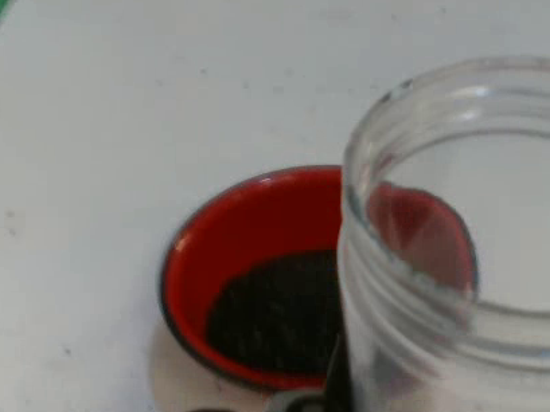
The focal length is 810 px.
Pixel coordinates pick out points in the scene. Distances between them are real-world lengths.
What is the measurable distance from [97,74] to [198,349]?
0.36 metres

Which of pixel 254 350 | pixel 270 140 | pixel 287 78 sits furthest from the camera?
pixel 287 78

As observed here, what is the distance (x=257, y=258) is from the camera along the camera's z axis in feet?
1.51

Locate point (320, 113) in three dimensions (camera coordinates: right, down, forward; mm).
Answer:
(34, -68, 598)

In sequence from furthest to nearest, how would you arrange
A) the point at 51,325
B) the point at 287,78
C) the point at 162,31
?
the point at 162,31 > the point at 287,78 > the point at 51,325

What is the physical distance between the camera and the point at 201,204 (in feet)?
1.75

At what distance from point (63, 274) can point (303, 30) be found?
12.13 inches

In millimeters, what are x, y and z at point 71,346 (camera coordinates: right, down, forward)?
(-111, 78, 455)

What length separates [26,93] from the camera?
649mm

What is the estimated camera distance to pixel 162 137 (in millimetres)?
593

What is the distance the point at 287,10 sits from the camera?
716mm

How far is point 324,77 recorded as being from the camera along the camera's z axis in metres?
0.63

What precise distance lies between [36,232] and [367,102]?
250 millimetres

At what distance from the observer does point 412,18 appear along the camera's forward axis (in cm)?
68.6

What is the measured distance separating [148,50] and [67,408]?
34.9 cm

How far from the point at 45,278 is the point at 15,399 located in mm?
86

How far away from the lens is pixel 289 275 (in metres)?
0.45

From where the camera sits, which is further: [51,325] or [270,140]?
[270,140]

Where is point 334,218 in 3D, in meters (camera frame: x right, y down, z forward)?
(0.034, 0.007, 0.461)

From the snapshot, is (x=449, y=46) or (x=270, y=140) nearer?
(x=270, y=140)

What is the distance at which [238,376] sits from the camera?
35.6 cm

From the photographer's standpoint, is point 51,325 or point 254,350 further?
point 51,325

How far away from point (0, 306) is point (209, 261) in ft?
0.44
